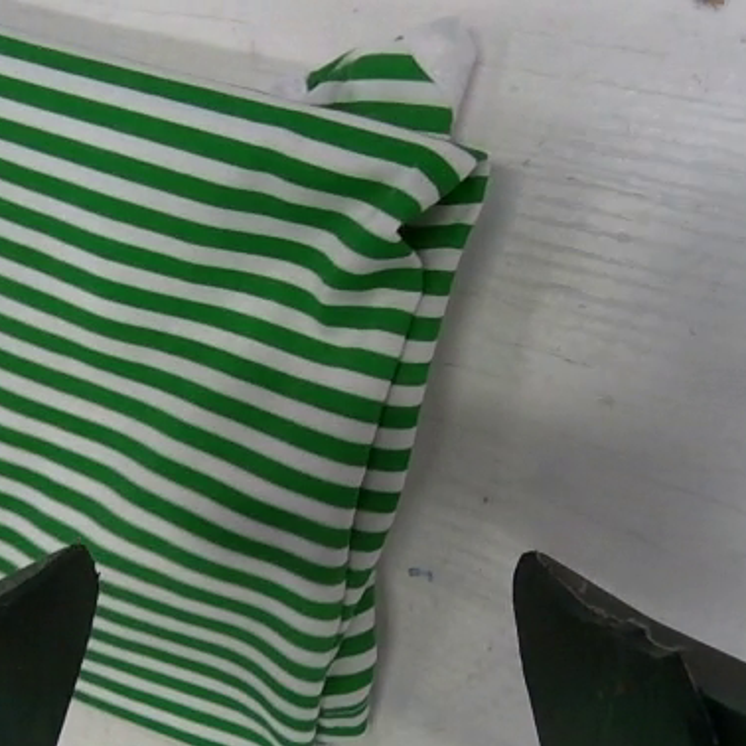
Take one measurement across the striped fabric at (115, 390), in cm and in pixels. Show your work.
Actual size ~ 18.1 cm
Edge pixels: (94, 705), (137, 67)
Apparent size = sqrt((137 - 94)**2 + (705 - 67)**2) = 639 px
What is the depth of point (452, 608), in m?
0.201
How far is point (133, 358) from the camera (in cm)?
20.1
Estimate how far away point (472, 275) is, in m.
0.179
